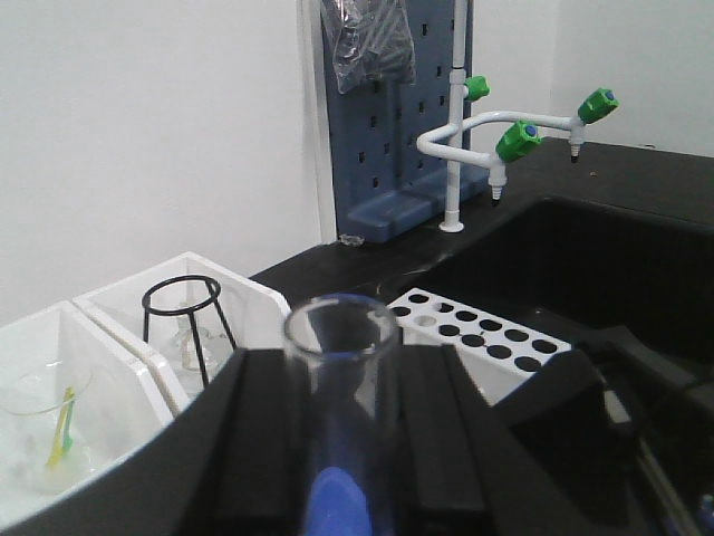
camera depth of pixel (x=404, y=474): 0.09 m.
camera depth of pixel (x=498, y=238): 1.01 m.
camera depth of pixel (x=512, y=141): 0.72 m.
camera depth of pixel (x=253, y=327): 0.66 m.
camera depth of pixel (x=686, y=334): 0.96 m.
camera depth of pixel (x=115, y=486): 0.07 m.
